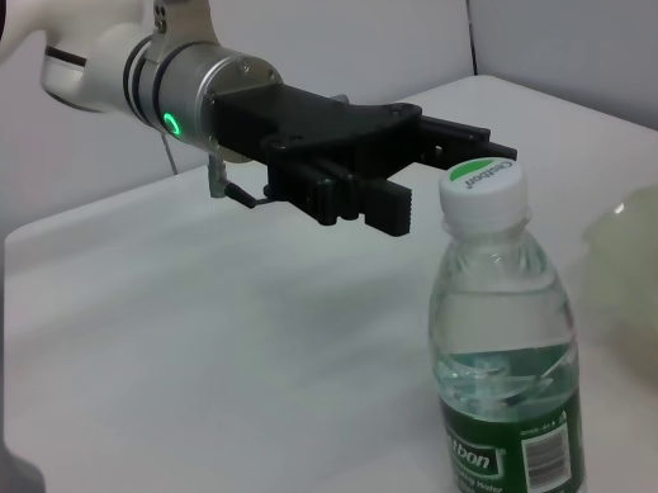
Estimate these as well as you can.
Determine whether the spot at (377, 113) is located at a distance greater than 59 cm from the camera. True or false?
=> False
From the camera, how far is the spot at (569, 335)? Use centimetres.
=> 31.1 cm
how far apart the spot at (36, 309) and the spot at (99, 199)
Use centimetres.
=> 23.6 cm
